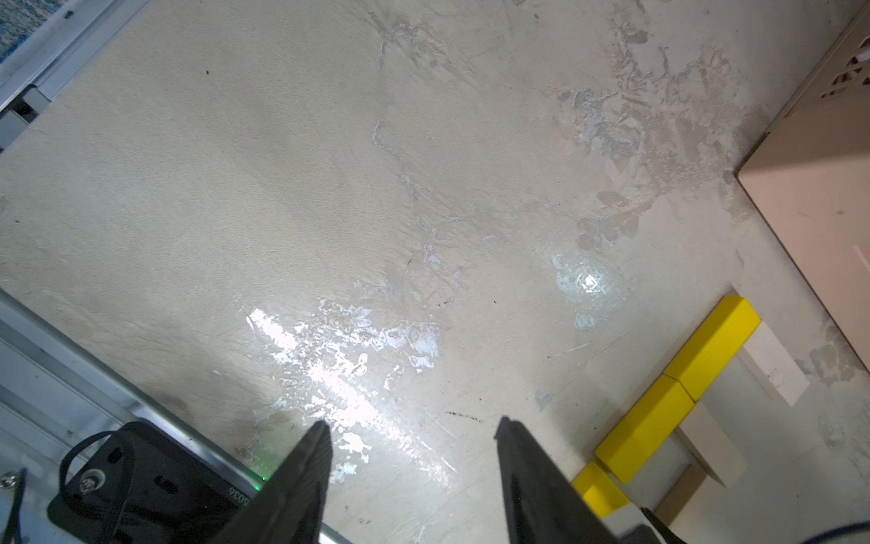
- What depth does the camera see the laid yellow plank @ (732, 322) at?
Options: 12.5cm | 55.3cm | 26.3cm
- 26.3cm
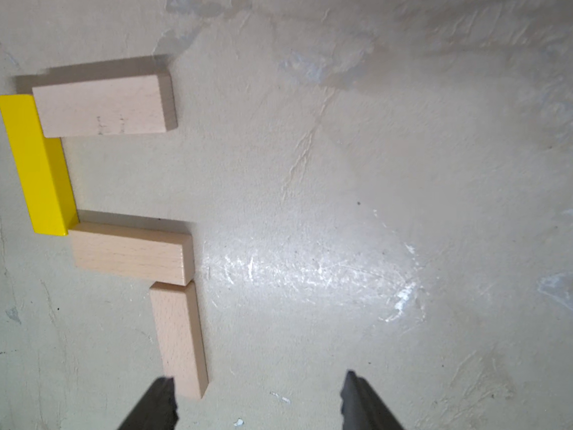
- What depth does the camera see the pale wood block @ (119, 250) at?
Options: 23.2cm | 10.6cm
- 23.2cm
